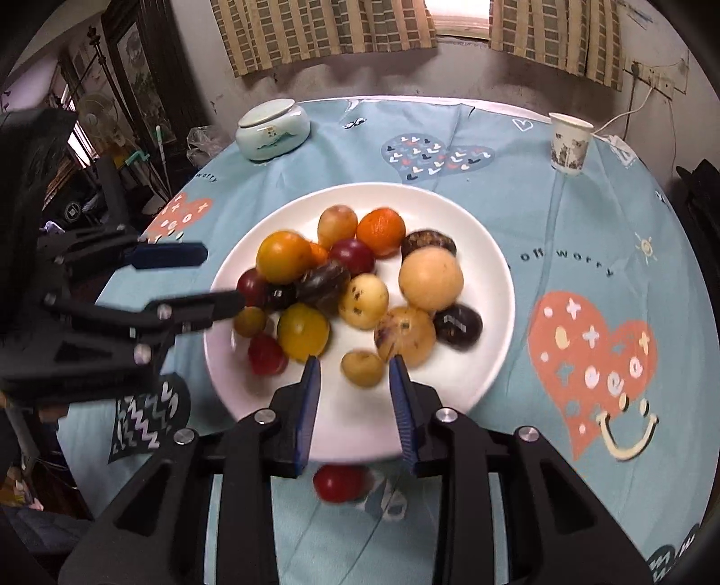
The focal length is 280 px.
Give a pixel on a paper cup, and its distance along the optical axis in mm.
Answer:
(569, 142), 251 mm

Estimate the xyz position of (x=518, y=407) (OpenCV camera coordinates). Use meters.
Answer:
(0.115, 0.081, 0.161)

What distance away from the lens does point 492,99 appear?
0.732 metres

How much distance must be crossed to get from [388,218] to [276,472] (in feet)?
0.674

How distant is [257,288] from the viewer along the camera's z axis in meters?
0.214

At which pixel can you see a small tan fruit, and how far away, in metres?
[362,369], 0.173 metres

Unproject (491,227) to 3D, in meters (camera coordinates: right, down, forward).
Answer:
(0.140, -0.068, 0.256)

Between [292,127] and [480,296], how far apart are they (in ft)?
1.297

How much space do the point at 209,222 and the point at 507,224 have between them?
14.98 inches

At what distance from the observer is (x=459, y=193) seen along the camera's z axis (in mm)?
294

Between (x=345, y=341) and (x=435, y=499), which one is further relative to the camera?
(x=345, y=341)

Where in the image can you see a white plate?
(495, 279)

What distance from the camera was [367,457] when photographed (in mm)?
137

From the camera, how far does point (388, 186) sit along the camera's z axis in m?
0.265

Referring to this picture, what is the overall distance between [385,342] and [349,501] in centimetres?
11.4

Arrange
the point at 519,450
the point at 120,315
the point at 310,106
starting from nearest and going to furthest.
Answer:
the point at 519,450 → the point at 120,315 → the point at 310,106

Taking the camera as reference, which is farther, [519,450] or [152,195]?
[152,195]

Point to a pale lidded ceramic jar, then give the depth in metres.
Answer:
(272, 131), 0.379 metres

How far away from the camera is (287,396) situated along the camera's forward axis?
0.298ft

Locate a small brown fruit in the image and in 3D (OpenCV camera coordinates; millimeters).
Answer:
(250, 321), at (-84, 21, 208)

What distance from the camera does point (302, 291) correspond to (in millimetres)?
183

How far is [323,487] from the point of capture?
13.8 centimetres

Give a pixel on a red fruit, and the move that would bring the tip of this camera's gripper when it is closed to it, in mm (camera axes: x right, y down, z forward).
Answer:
(338, 484), offset (-12, 79, 10)
